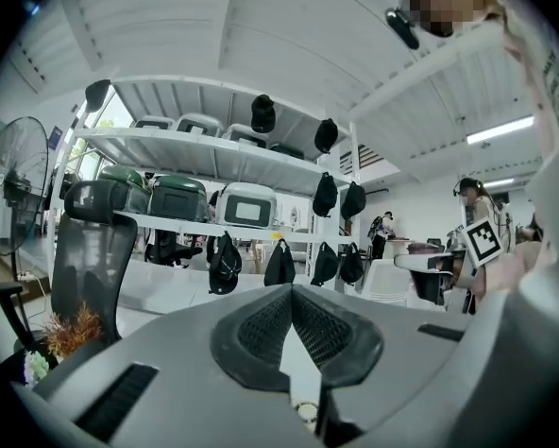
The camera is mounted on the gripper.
Of the spot at pixel column 187, row 205 and the spot at pixel column 386, row 246, the lower depth value goes to the spot at pixel column 187, row 205.
The depth at the spot at pixel column 244, row 134 is 78.2 centimeters.
Measured from the camera, the spot at pixel column 348, row 242 is 86.1 centimeters away.
